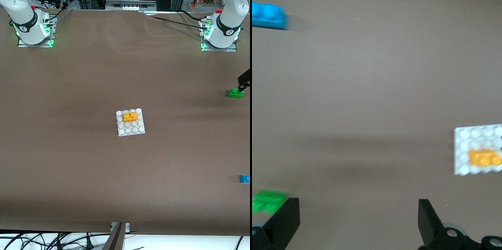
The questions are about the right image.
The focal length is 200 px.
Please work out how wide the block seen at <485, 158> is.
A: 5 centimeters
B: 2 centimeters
A
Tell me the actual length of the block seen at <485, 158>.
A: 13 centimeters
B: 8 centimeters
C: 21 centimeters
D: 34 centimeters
B
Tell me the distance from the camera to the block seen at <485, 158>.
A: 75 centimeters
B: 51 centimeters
B
